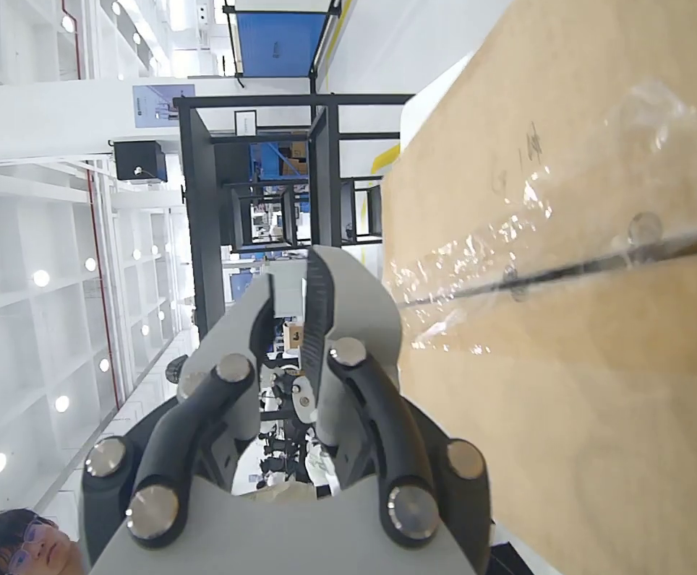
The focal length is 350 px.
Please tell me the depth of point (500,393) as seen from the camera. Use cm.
around 18.1 centimeters

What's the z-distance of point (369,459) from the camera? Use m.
around 0.071 meters

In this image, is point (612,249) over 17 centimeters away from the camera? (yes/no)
no

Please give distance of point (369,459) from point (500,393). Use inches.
around 5.1 inches

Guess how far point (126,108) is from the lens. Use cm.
around 291.9 centimeters

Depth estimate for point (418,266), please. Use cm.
around 26.9 centimeters

